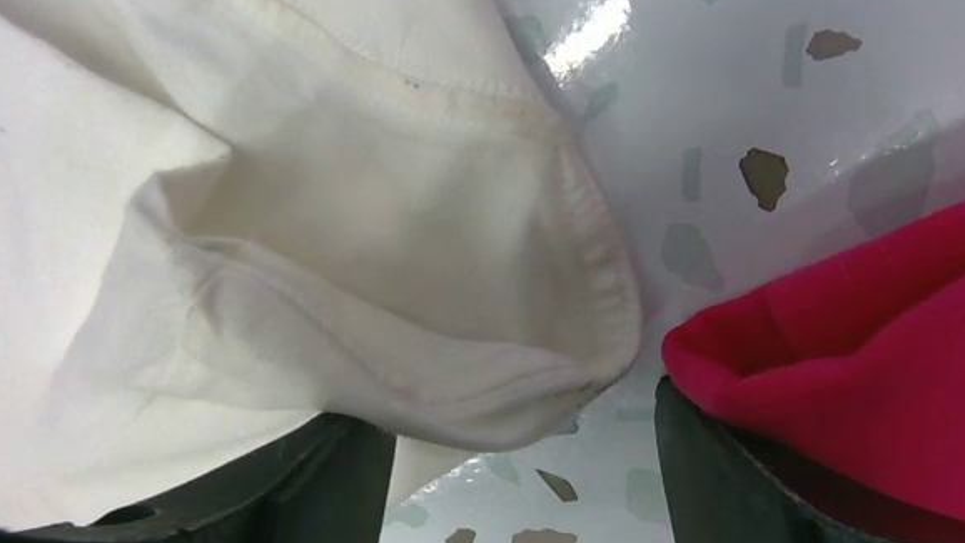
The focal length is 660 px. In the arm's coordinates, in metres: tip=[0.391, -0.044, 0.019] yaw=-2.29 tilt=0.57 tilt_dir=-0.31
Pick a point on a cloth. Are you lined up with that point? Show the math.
Cloth: pixel (289, 189)
Going straight down, the gripper lands at: (524, 395)
Offset right in the image: about -0.055 m
Offset up in the image: about 0.043 m
Image right, in the arm's axes = (cos(yaw), sin(yaw)) = (cos(-2.29), sin(-2.29)) = (-0.659, -0.752)
Image up, in the arm's axes = (-sin(yaw), cos(yaw)) = (0.752, -0.659)
Move = offset right * image right + offset up * image up = -0.055 * (-0.659, -0.752) + 0.043 * (0.752, -0.659) = (0.069, 0.013) m
New position = tip + move = (0.391, -0.044) + (0.069, 0.013) = (0.460, -0.031) m
Length of the move = sqrt(0.069^2 + 0.013^2) = 0.070 m
Lined up (within 0.02 m)? 0.070 >= 0.02, so no
